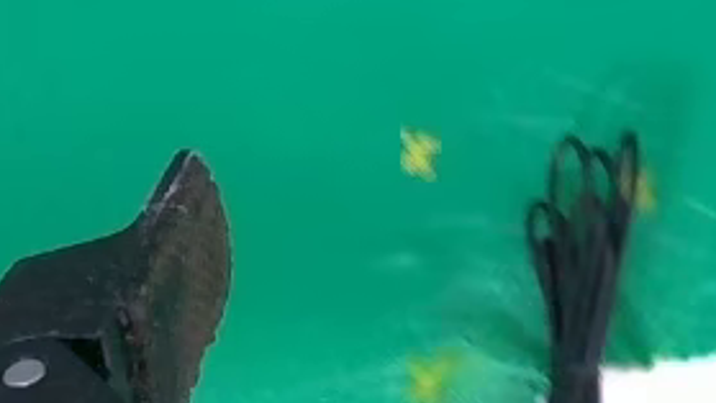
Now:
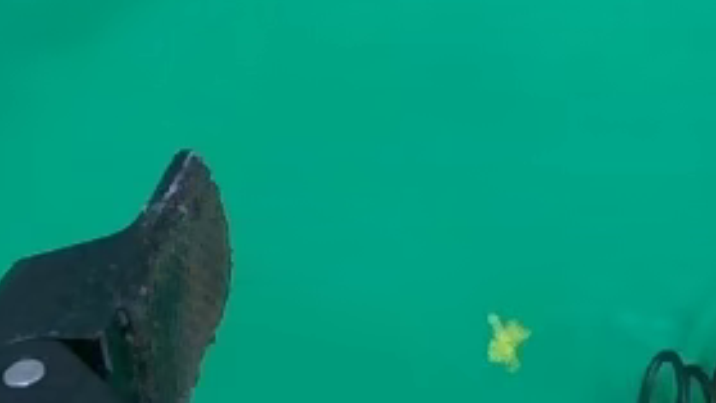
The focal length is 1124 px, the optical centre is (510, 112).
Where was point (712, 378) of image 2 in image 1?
[613, 158]
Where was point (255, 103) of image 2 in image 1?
out of view
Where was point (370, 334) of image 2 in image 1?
[289, 160]
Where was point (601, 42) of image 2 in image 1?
out of view
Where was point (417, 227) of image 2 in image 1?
[321, 59]
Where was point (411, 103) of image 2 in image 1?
out of view
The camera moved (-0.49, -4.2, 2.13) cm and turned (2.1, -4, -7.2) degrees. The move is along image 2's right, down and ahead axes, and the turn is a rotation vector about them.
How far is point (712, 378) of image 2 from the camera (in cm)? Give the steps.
In image 1: (613, 158)
Lens distortion: small
With the camera's turn undone = (613, 158) rotated by (-2.1, 4, 7.2) degrees = (684, 217)
Parallax in y = 217 - 378 = -161 px
Pixels from centre = 217 - 112 = 105 px
Depth = (focal length * move down - pixels from centre * move ahead) / parallax = (1124 * (-4.2) - 105 * 2.13) / (-161) = (-4720.8 - 223.65) / (-161) = -4944.45 / (-161) = 30.7 cm
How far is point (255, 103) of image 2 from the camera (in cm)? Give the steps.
In image 1: out of view, so can't triangulate
Estimated depth: about 32.9 cm
